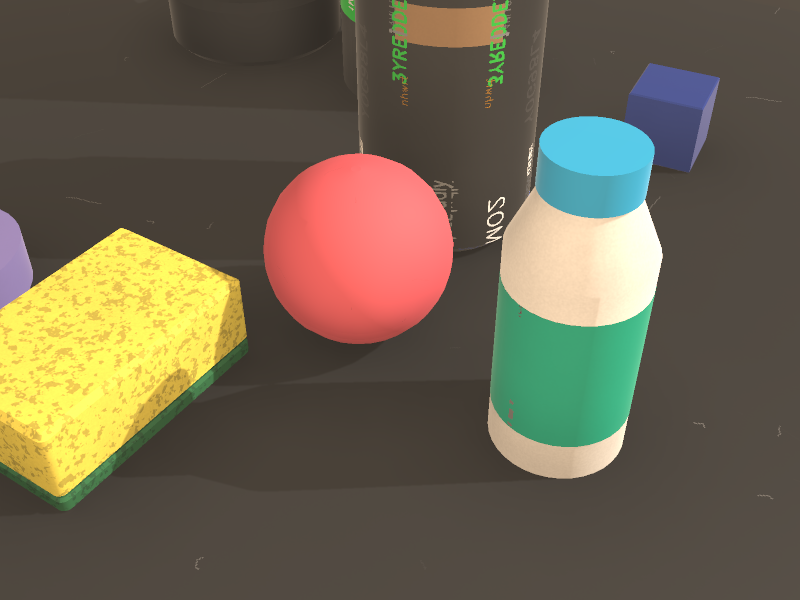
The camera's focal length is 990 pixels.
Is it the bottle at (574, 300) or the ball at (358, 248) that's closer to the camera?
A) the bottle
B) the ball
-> A
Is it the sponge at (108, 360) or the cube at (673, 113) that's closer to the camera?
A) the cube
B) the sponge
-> B
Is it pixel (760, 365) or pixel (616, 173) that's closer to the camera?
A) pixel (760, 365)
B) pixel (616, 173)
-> B
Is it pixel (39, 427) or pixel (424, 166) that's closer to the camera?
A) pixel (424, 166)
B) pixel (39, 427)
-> B
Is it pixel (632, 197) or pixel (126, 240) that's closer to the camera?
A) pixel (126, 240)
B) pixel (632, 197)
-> B
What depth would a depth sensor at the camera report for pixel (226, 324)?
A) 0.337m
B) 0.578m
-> A
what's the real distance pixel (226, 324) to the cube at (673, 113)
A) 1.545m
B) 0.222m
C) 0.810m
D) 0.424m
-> B
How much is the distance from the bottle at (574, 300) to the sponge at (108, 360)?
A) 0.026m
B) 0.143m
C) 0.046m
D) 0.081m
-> B
